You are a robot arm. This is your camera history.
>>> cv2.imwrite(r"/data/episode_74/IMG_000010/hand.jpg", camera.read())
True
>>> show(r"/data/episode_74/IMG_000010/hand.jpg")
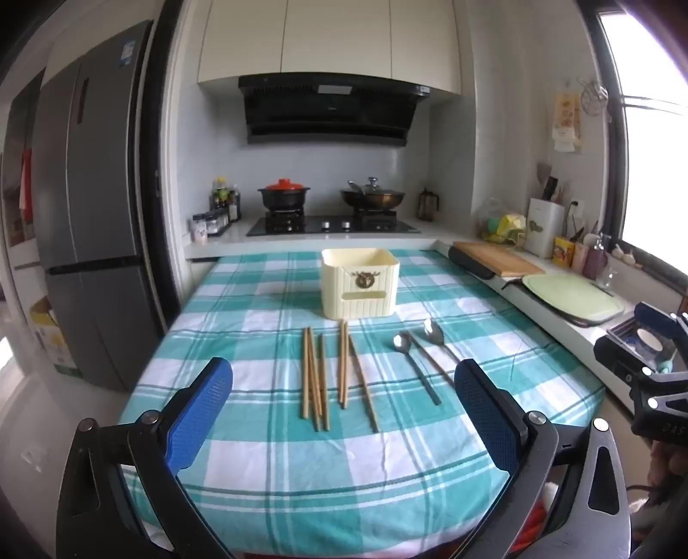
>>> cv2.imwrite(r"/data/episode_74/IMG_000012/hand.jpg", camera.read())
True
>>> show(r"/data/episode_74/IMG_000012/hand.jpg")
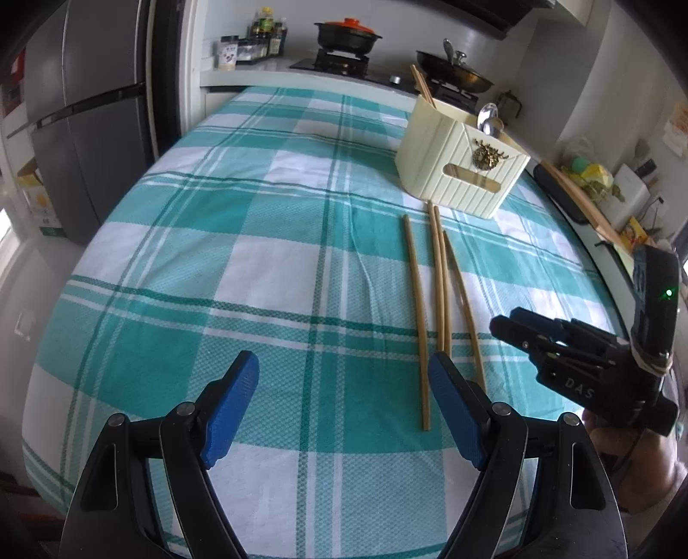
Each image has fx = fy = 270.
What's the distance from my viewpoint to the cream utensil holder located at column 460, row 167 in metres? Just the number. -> 0.295
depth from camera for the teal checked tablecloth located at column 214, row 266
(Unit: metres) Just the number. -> 0.207
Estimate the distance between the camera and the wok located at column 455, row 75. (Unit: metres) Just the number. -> 0.644
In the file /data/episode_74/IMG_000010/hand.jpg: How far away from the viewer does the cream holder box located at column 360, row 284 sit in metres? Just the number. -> 0.550
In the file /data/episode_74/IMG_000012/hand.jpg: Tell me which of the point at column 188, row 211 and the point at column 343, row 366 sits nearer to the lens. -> point at column 343, row 366
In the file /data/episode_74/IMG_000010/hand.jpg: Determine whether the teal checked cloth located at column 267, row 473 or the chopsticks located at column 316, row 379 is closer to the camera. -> teal checked cloth
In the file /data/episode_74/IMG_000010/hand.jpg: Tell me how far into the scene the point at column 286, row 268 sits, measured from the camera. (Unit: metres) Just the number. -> 0.858
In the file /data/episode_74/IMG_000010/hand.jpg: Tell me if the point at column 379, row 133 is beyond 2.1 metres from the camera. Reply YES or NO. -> NO
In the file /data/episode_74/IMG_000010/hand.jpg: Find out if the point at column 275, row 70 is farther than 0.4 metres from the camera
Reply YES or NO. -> YES
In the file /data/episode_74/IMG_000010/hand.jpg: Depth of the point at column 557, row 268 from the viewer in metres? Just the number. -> 0.806
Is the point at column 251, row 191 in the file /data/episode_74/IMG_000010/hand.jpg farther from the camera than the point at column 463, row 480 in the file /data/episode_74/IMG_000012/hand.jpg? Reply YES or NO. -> YES
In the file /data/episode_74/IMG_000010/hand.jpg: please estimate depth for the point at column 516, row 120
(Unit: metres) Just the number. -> 0.874
